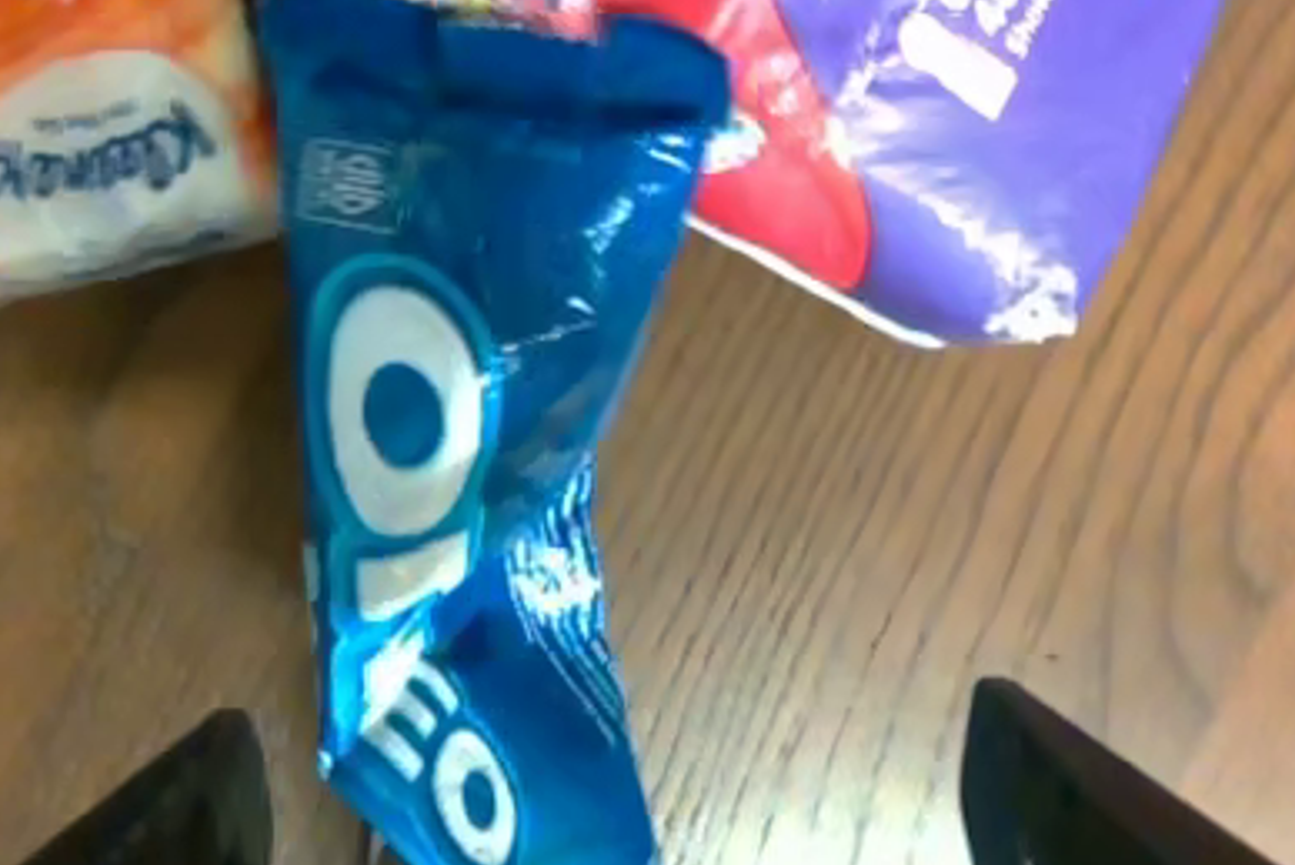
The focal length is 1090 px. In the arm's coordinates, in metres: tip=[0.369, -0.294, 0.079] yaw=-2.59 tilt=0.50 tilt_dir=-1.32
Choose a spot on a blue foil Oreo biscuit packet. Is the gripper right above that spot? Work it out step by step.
Blue foil Oreo biscuit packet: pixel (448, 536)
Where the gripper would land: (522, 666)
Offset right in the image ≈ -0.010 m
Offset up in the image ≈ 0.019 m
Image right, in the arm's axes = (cos(yaw), sin(yaw)) = (cos(-2.59), sin(-2.59)) = (-0.852, -0.524)
Image up, in the arm's axes = (-sin(yaw), cos(yaw)) = (0.524, -0.852)
Move = offset right * image right + offset up * image up = -0.010 * (-0.852, -0.524) + 0.019 * (0.524, -0.852) = (0.018, -0.011) m
Goal = tip + move = (0.369, -0.294) + (0.018, -0.011) = (0.387, -0.305) m
Length of the move = sqrt(0.018^2 + (-0.011)^2) = 0.021 m
Lined up (within 0.02 m)? 0.021 >= 0.02, so no
